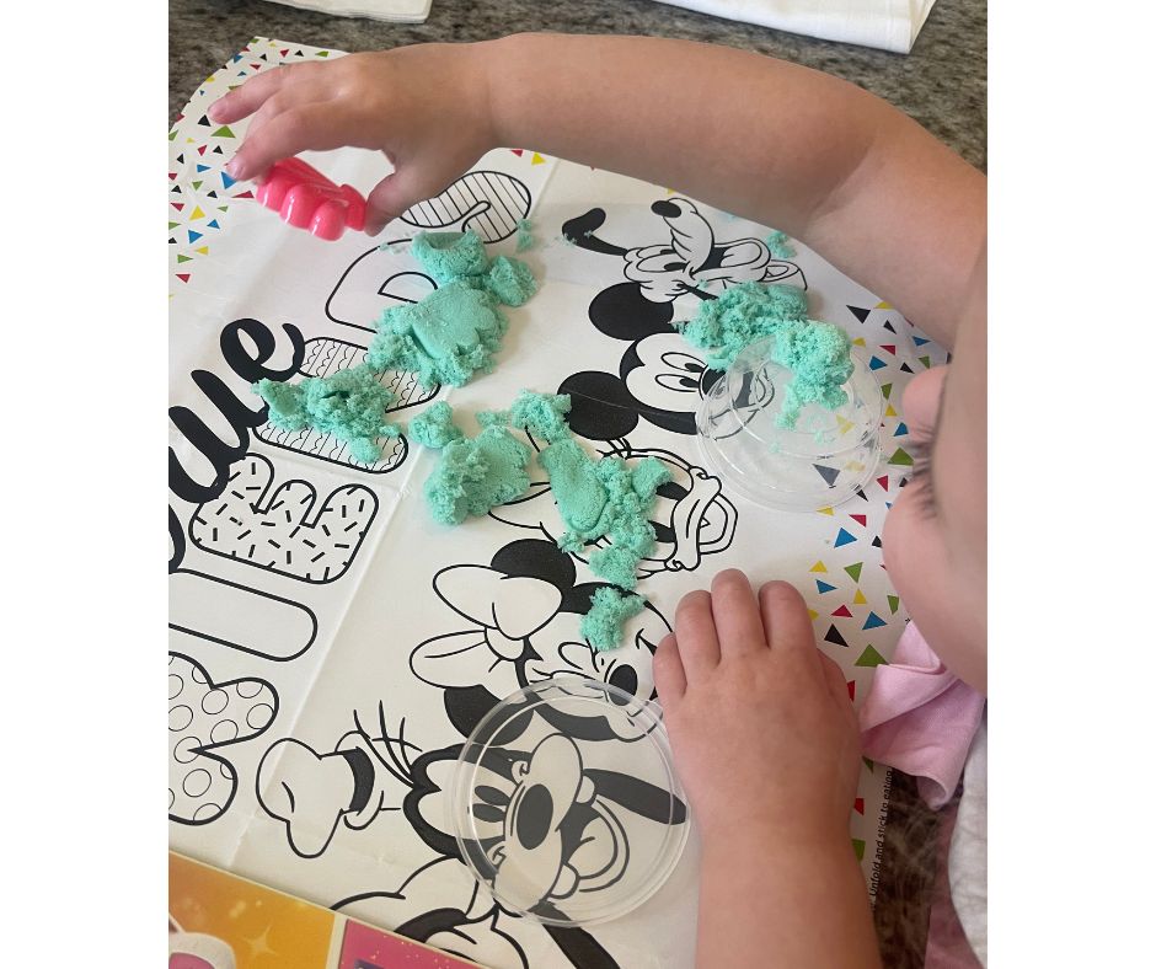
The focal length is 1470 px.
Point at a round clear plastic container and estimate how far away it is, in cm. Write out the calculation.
Location: (570, 802)
Edge pixels: (555, 679), (582, 922)
Size in pixels = √((582 - 555)² + (922 - 679)²) = 244 px
Actual size ≈ 7.3 cm
Distance from the camera = focal length · actual size / size in pixels = 1470 · 7.3 / 244 = 44.0 cm
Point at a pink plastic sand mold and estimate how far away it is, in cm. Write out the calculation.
Location: (311, 199)
Edge pixels: (266, 178), (364, 224)
Size in pixels = √((364 - 266)² + (224 - 178)²) = 108 px
Actual size ≈ 3.7 cm
Distance from the camera = focal length · actual size / size in pixels = 1470 · 3.7 / 108 = 50.4 cm
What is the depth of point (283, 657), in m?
0.457
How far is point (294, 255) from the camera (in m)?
0.540
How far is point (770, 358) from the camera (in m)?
0.515
